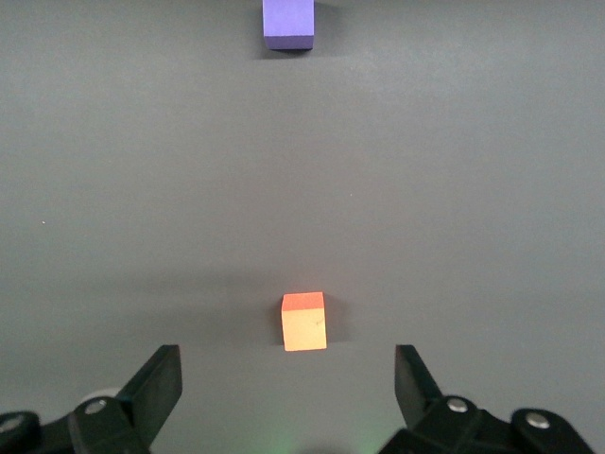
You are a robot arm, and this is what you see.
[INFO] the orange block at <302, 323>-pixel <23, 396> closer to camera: orange block at <302, 323>
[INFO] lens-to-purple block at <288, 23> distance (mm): 437
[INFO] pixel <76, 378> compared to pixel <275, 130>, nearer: pixel <275, 130>
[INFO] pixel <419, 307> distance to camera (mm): 575
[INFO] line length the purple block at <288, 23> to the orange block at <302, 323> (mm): 390
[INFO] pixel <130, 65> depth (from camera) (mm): 503
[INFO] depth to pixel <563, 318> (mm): 577
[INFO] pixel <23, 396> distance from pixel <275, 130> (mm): 610
